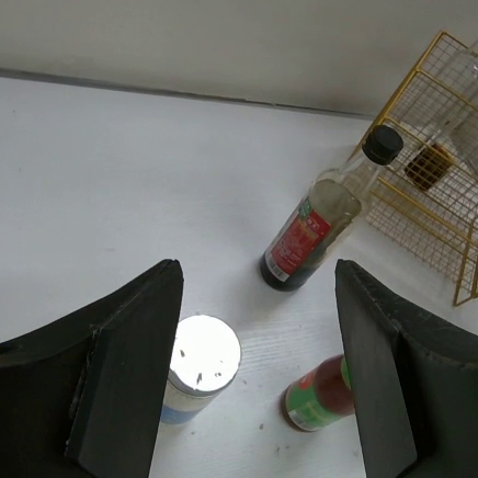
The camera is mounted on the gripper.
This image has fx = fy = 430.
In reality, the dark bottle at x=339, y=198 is 5 cm wide.
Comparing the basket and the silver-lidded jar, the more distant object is the basket.
